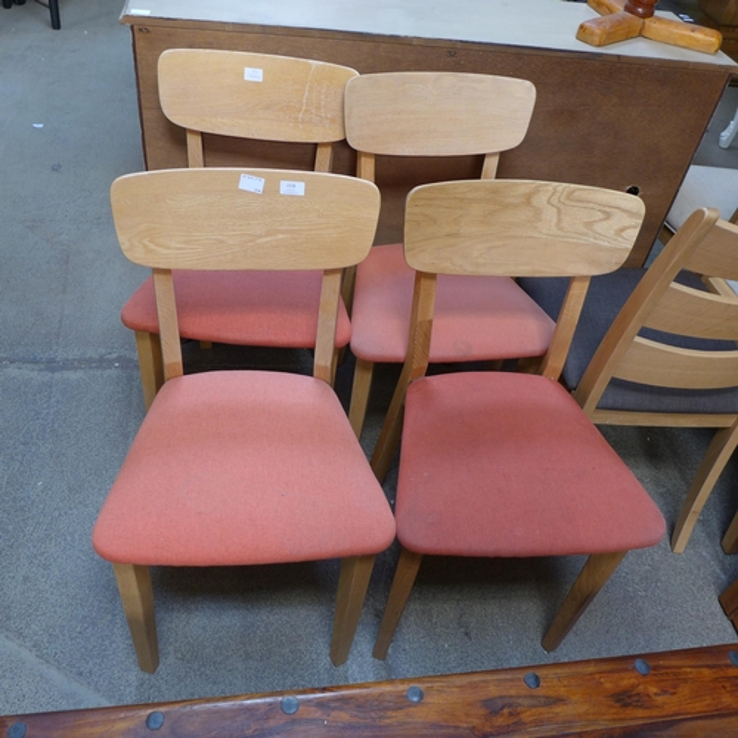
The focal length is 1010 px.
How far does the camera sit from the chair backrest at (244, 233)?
about 160 centimeters
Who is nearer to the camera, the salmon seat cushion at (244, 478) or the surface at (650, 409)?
the salmon seat cushion at (244, 478)
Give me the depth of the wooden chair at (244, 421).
about 164 centimeters
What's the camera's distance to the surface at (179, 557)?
about 147 centimeters
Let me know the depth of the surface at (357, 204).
about 160 centimeters
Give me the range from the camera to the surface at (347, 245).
about 163 centimeters
